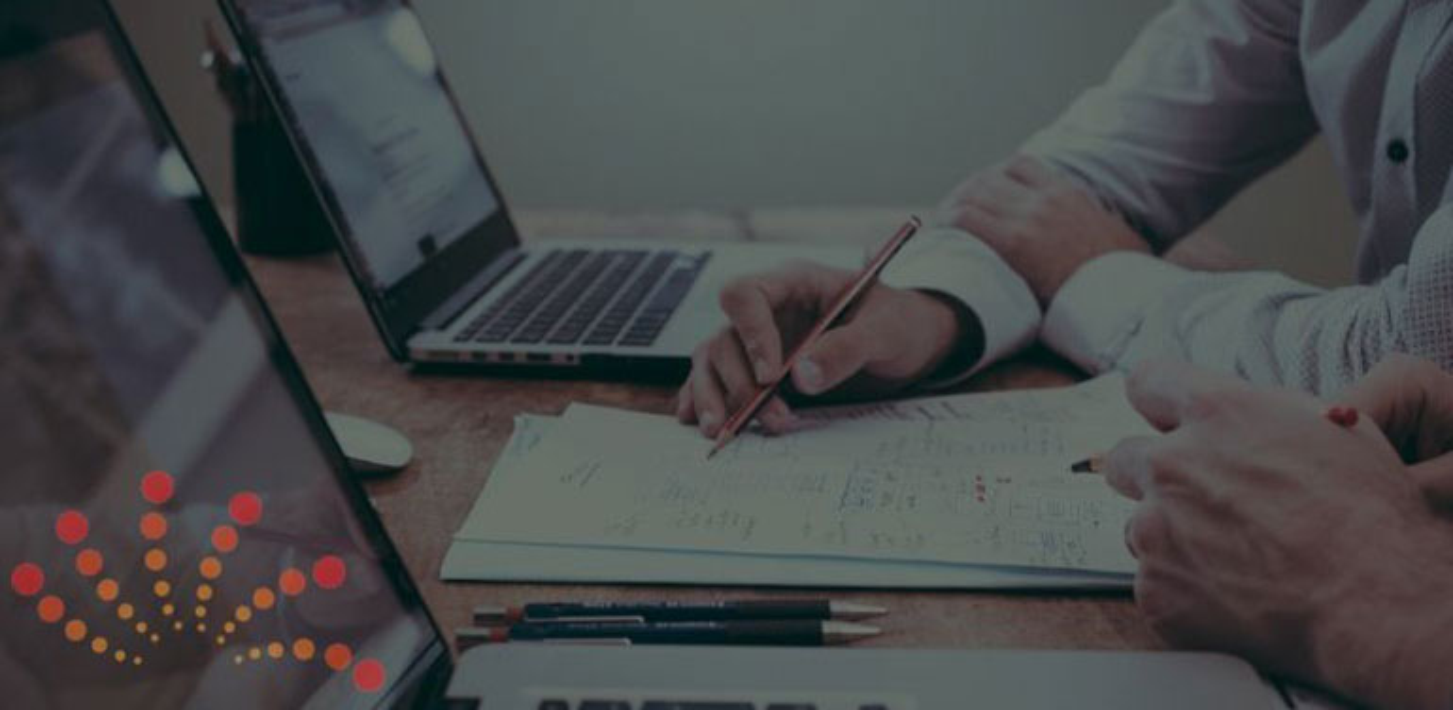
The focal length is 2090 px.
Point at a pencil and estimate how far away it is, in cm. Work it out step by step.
Position in the image: (816, 333)
Edge pixels: (708, 457), (918, 218)
Apparent size = √((918 − 708)² + (457 − 218)²) = 318 px
True size ≈ 13.9 cm
Depth = focal length × true size ÷ apparent size = 2090 × 13.9 ÷ 318 = 91.4 cm
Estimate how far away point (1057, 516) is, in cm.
78.3
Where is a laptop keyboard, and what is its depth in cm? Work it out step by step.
Position in the image: (589, 299)
Edge pixels: (455, 335), (704, 267)
Apparent size = √((704 − 455)² + (335 − 267)²) = 258 px
True size ≈ 12.9 cm
Depth = focal length × true size ÷ apparent size = 2090 × 12.9 ÷ 258 = 104.5 cm
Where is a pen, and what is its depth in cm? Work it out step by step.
Position in the image: (670, 631)
Edge pixels: (455, 635), (878, 631)
Apparent size = √((878 − 455)² + (635 − 631)²) = 423 px
True size ≈ 14.2 cm
Depth = focal length × true size ÷ apparent size = 2090 × 14.2 ÷ 423 = 70.2 cm
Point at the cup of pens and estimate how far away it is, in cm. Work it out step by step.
Position in the image: (265, 167)
Edge pixels: (210, 25), (297, 253)
Apparent size = √((297 − 210)² + (253 − 25)²) = 244 px
True size ≈ 13.7 cm
Depth = focal length × true size ÷ apparent size = 2090 × 13.7 ÷ 244 = 117.3 cm
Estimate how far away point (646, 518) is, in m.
0.783
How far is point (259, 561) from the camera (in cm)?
65.6
